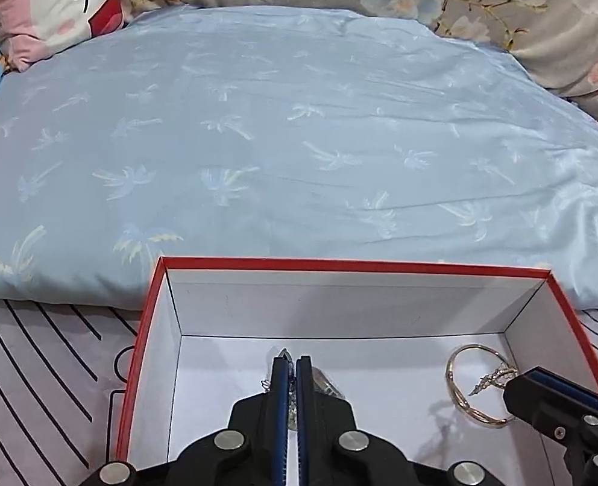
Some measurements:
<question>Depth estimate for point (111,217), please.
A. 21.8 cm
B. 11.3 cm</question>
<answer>A</answer>
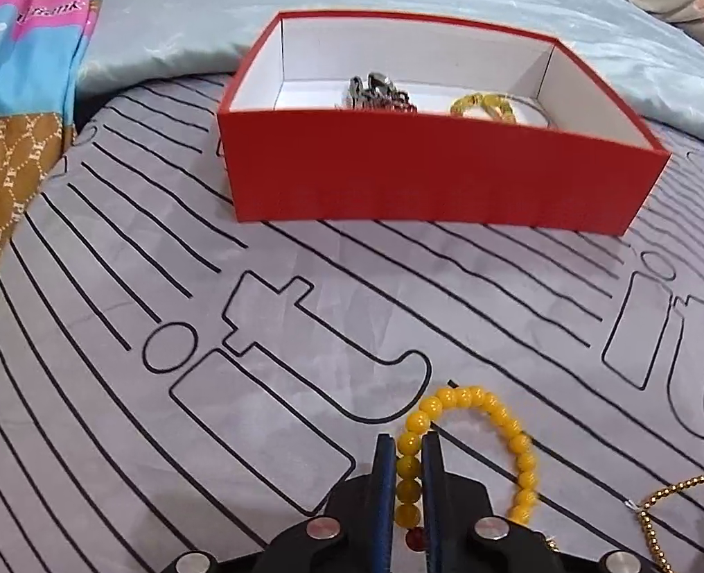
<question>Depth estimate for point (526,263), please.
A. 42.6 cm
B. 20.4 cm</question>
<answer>B</answer>
